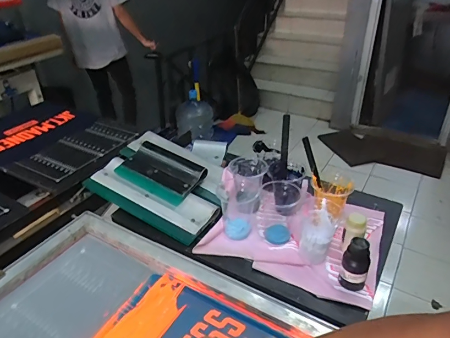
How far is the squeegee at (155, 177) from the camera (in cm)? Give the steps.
Edge pixels: (127, 156), (192, 190)
Physical span ≈ 18.8 cm
Span in pixels = √((192 - 127)² + (190 - 156)²) = 73 px
Focal length ≈ 360 px
Distance from the camera = focal length × physical span / span in pixels = 360 × 18.8 / 73 = 92.7 cm
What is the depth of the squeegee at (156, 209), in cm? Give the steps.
Edge pixels: (93, 174), (204, 228)
Physical span ≈ 29.5 cm
Span in pixels = √((204 - 93)² + (228 - 174)²) = 123 px
Distance from the camera = focal length × physical span / span in pixels = 360 × 29.5 / 123 = 86.3 cm
